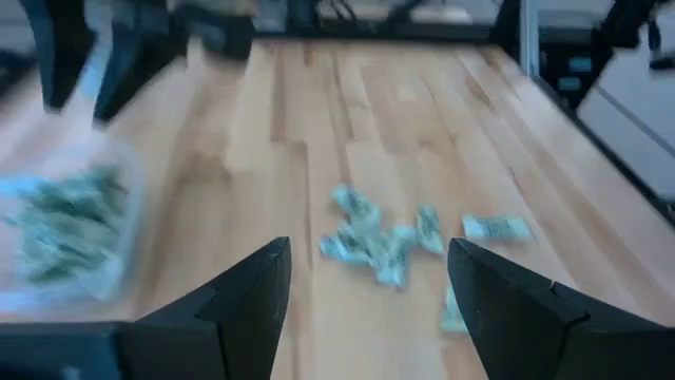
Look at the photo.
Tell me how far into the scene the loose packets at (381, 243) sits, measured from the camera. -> about 28.8 centimeters
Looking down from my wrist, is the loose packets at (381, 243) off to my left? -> no
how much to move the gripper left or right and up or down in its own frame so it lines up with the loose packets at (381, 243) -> right: 2.4 centimeters, then down: 8.2 centimeters
